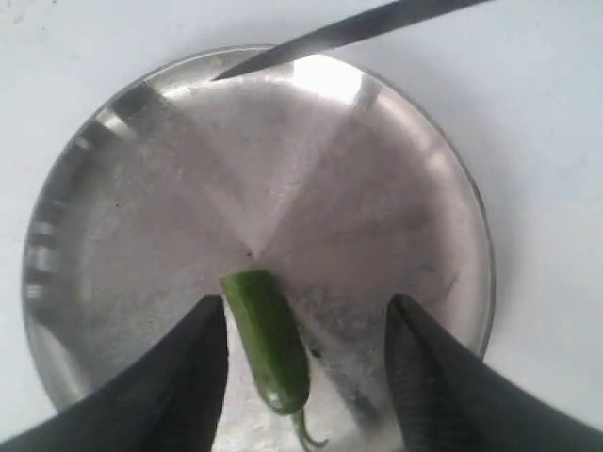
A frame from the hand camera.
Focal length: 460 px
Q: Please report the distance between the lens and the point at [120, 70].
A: 0.313 meters.
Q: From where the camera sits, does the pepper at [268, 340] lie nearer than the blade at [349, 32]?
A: Yes.
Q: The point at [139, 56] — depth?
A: 0.313 meters.
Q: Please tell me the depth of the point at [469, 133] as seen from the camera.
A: 0.270 meters.
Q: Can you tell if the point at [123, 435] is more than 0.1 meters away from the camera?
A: No.
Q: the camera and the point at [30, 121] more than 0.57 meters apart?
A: No.
